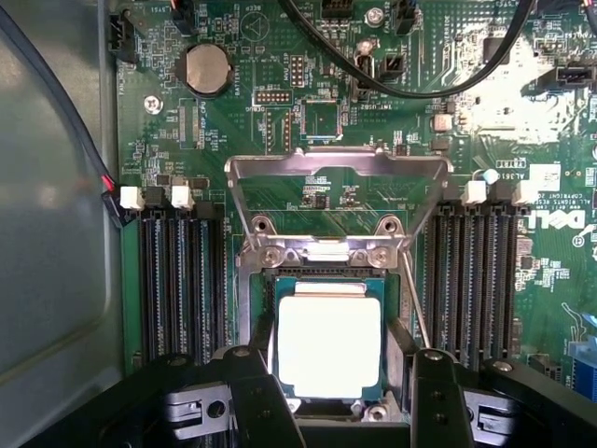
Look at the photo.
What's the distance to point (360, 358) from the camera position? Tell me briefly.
145 mm.

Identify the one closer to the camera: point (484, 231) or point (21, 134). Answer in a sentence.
Point (21, 134) is nearer.

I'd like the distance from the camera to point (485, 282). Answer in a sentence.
I'd estimate 158 mm.

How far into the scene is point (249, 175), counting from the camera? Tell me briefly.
Looks like 157 mm.

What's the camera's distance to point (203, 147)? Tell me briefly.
Depth: 161 mm.

